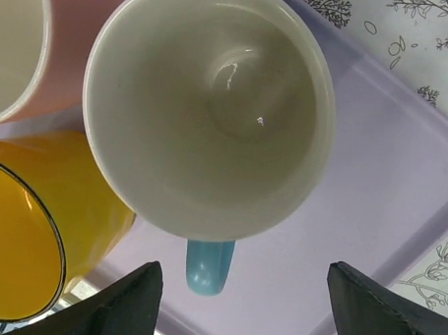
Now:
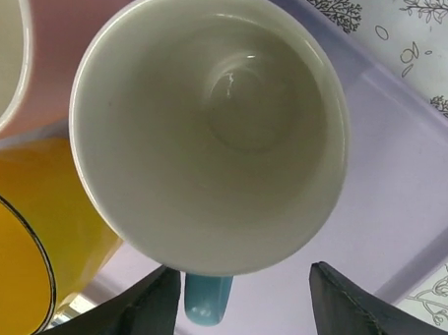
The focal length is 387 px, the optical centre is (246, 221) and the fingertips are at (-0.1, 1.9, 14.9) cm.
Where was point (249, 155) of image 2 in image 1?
[247, 143]
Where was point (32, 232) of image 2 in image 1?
[46, 211]
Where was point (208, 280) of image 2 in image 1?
[208, 248]
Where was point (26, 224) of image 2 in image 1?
[41, 204]
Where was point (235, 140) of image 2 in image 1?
[235, 130]
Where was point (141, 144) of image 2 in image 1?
[147, 126]
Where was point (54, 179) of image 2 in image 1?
[66, 165]
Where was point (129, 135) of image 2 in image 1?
[137, 116]
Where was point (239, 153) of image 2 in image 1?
[238, 141]
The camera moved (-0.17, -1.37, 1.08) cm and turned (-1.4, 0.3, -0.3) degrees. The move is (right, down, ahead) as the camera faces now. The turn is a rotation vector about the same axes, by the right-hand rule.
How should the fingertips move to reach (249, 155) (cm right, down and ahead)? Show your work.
Match in image 1: (247, 143)
Lens distortion: small
Without the rotation = (247, 143) rotated by (1.4, -0.3, 0.3) degrees = (245, 133)
Disparity in y = 133 − 155 = -22 px
Pixels from centre = 133 − 221 = -88 px
Depth = (focal length × move down − pixels from centre × move ahead) / disparity = (387 × (-1.37) − (-88) × 1.08) / (-22) = (-530.19 − (-95.04)) / (-22) = -435.15 / (-22) = 19.8 cm
Right of the camera = (x − centre x) × depth / focal length = (249 − 246) × 19.8 / 387 = 0.2 cm
Down from the camera = (y − centre y) × depth / focal length = (155 − 221) × 19.8 / 387 = -3.4 cm
Offset = (right, down, depth) − fingertips = (0.2, -3.4, 19.8) − (-0.1, 1.9, 14.9) = (0.3, -5.3, 4.9) cm
Between the fingers? no
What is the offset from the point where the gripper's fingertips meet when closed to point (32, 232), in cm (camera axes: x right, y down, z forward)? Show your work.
Match in image 1: (46, 211)
Lens distortion: small
Without the rotation = (46, 211) rotated by (1.4, -0.3, 0.3) degrees = (43, 200)
Disparity in y = 200 − 232 = -32 px
Pixels from centre = 200 − 221 = -21 px
Depth = (focal length × move down − pixels from centre × move ahead) / disparity = (387 × (-1.37) − (-21) × 1.08) / (-32) = (-530.19 − (-22.68)) / (-32) = -507.51 / (-32) = 15.9 cm
Right of the camera ≈ -9.0 cm
Down from the camera ≈ 0.4 cm
Offset = (right, down, depth) − fingertips = (-9.0, 0.4, 15.9) − (-0.1, 1.9, 14.9) = (-8.9, -1.5, 1.0) cm
Between the fingers? no
